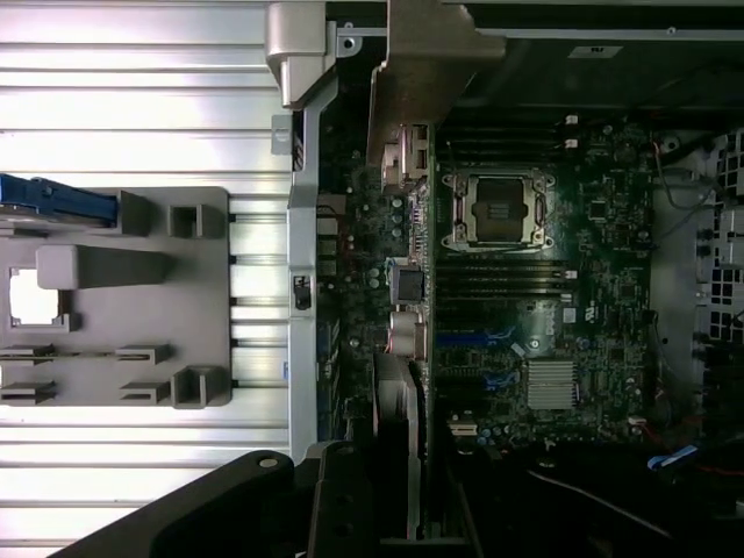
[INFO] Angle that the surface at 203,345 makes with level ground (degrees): 2
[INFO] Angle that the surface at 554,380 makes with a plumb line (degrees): 88
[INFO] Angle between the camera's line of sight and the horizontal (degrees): 88
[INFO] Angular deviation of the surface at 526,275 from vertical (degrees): 89
